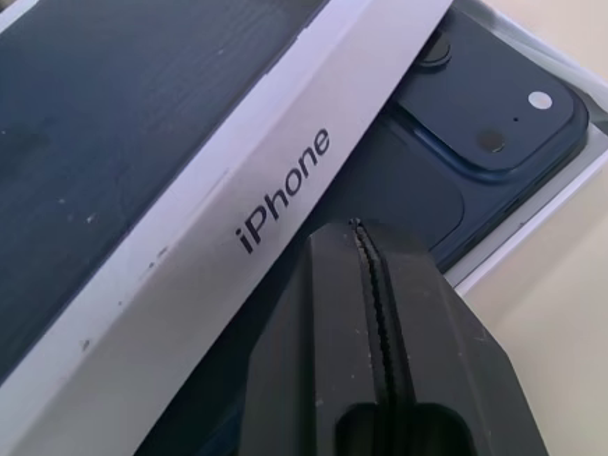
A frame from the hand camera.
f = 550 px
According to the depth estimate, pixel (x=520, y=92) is 13.5 centimeters from the camera.
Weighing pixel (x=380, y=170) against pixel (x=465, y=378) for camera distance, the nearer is pixel (x=465, y=378).
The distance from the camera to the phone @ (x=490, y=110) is 13.2 centimeters.
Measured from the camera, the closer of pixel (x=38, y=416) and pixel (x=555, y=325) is pixel (x=38, y=416).
